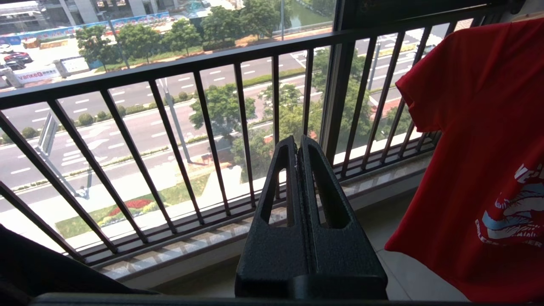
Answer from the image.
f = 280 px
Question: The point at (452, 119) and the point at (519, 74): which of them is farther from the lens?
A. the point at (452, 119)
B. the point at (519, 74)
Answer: A

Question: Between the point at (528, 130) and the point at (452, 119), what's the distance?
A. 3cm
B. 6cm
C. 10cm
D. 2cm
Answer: C

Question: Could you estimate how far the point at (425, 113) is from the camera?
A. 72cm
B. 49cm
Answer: B

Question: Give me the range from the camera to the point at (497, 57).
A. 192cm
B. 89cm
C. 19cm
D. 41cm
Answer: D

